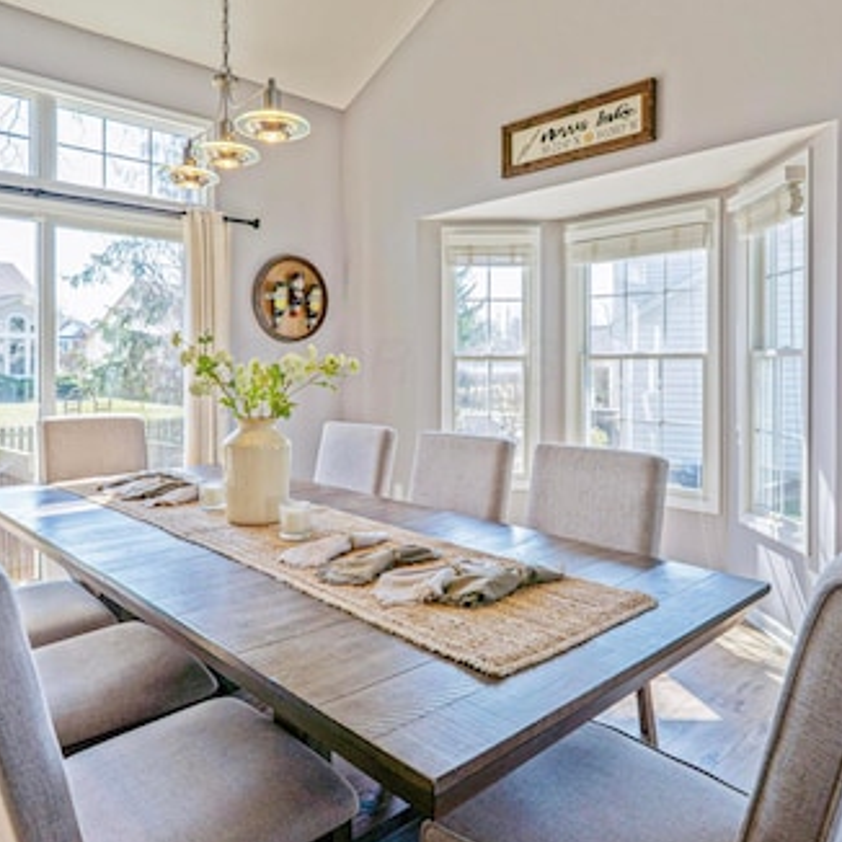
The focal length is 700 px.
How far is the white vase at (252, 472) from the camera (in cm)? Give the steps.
Opposite edges: (256, 417), (256, 526)
Physical size ≈ 32.9 cm
Apparent size = 526 − 417 = 109 px
Depth = focal length × physical size / apparent size = 700 × 32.9 / 109 = 211.3 cm
